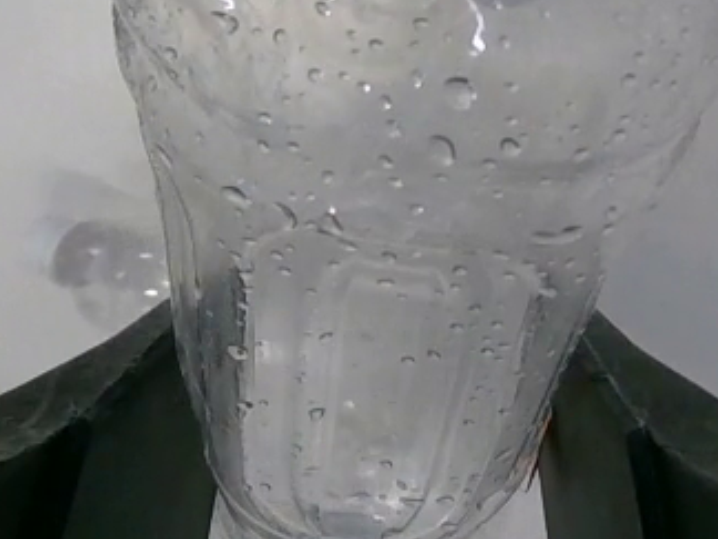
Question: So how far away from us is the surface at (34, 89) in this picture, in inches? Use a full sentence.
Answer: The surface at (34, 89) sits 18.2 in from the camera.

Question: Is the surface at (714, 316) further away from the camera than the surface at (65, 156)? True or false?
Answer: False.

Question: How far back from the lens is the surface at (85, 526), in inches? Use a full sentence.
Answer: The camera sees the surface at (85, 526) at a depth of 3.4 in.

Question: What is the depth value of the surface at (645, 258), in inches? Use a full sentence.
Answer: The surface at (645, 258) is at a depth of 15.0 in.

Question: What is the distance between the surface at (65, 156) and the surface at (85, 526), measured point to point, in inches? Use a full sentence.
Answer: The surface at (65, 156) and the surface at (85, 526) sit about 16.0 in from each other.

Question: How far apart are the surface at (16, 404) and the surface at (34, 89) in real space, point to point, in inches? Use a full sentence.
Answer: The surface at (16, 404) and the surface at (34, 89) sit about 16.0 in from each other.

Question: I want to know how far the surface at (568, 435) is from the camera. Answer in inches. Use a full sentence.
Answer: The surface at (568, 435) sits 4.3 in from the camera.

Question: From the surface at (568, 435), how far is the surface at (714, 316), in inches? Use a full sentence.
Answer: As the crow flies, the surface at (568, 435) to the surface at (714, 316) is 11.7 in.

